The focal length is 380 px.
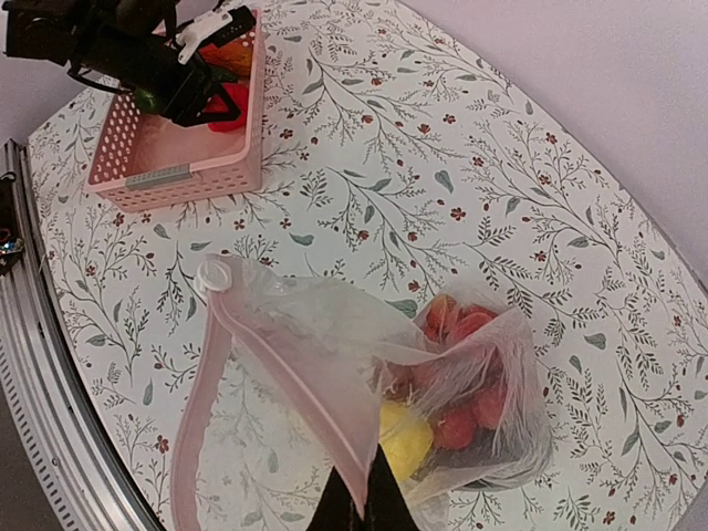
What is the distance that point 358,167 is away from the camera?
436 mm

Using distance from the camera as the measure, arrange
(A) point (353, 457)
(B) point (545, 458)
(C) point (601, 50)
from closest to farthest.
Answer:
(A) point (353, 457)
(B) point (545, 458)
(C) point (601, 50)

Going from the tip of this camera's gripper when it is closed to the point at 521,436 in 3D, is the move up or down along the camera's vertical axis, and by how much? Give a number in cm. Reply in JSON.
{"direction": "down", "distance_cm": 11.3}

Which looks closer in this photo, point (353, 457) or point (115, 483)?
point (353, 457)

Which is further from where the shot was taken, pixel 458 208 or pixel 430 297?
pixel 458 208

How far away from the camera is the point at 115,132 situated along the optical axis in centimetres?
40.7

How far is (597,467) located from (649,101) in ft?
1.384

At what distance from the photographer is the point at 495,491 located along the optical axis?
0.310 m

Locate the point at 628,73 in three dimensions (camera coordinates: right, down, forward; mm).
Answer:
(324, -225, 326)

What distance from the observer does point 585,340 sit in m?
0.358

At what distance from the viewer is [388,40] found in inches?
20.49

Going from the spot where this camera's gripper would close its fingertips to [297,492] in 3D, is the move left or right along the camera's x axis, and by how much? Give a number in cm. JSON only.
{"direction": "left", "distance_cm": 5.9}

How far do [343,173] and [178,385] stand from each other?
0.992 feet

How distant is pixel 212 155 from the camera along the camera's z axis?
0.447m

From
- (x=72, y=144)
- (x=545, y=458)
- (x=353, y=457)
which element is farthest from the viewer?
(x=72, y=144)

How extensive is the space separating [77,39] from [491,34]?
529mm

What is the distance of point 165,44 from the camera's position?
312 mm

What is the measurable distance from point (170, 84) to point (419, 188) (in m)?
0.302

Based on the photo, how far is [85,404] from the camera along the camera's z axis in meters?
0.344

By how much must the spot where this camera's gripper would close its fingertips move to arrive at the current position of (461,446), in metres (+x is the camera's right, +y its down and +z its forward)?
(0.094, 0.112, 0.209)

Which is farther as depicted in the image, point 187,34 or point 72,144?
point 72,144

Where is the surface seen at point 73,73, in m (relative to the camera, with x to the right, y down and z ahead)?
(-0.281, -0.189, 0.269)

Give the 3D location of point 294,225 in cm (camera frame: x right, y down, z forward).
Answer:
(-6.8, -4.2, 41.3)

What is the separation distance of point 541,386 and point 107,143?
57.8cm

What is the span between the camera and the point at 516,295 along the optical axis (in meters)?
0.378

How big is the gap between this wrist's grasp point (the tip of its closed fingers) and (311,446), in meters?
0.271

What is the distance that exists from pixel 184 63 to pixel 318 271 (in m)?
0.269
